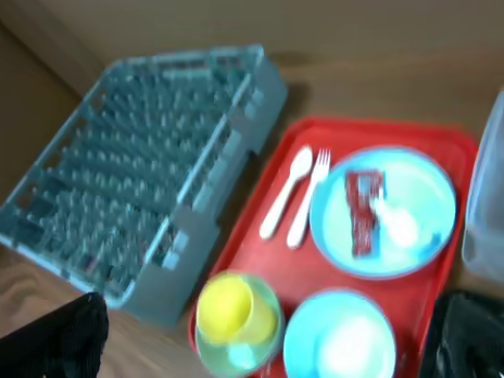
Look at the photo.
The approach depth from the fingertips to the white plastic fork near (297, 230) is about 36 cm.
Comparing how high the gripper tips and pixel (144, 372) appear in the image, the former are higher.
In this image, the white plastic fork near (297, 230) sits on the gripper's right.
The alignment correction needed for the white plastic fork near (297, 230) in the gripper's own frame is 3 cm to the right and 20 cm down.
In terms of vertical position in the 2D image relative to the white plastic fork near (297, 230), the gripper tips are further down.
